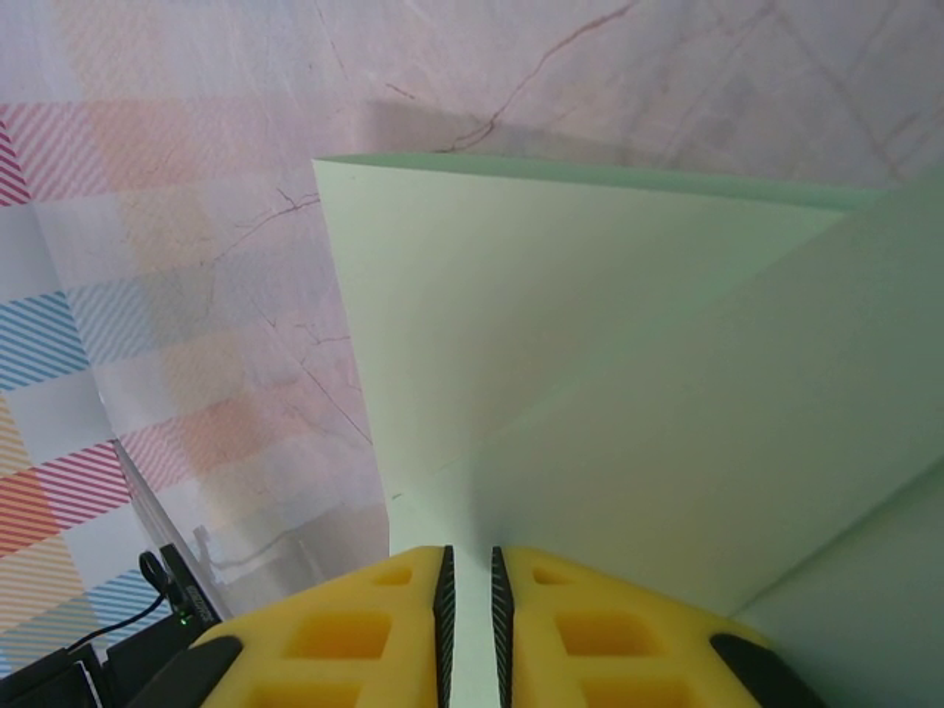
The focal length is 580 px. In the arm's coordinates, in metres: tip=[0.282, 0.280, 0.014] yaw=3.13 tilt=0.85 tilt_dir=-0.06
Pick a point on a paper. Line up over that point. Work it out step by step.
Paper: at (590, 370)
Going straight down, the gripper lands at: (501, 556)
Offset right in the picture: about 0.015 m
Offset up in the picture: about 0.039 m
Picture right, in the arm's axes = (cos(yaw), sin(yaw)) = (cos(3.13), sin(3.13)) = (-1.000, 0.012)
Picture up, in the arm's axes = (-sin(yaw), cos(yaw)) = (-0.012, -1.000)
Move = offset right * picture right + offset up * picture up = 0.015 * (-1.000, 0.012) + 0.039 * (-0.012, -1.000) = (-0.015, -0.039) m
Target = tip + move = (0.282, 0.280) + (-0.015, -0.039) = (0.267, 0.241) m
Distance to move = sqrt((-0.015)^2 + (-0.039)^2) = 0.042 m
Lined up before the move (within 0.02 m)? 0.042 >= 0.02, so no
